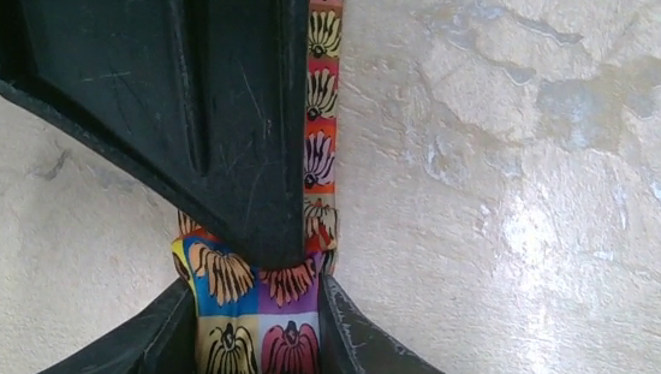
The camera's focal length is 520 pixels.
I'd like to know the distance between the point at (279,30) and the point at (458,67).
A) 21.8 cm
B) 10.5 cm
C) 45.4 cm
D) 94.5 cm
B

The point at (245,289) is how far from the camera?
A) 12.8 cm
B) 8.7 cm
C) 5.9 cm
A

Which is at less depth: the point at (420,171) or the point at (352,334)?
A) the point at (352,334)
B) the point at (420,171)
A

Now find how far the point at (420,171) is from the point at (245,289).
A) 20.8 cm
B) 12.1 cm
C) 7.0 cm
C

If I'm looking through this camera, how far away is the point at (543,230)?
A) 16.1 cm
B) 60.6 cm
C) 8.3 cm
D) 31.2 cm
A

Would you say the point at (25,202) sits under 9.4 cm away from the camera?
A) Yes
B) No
B

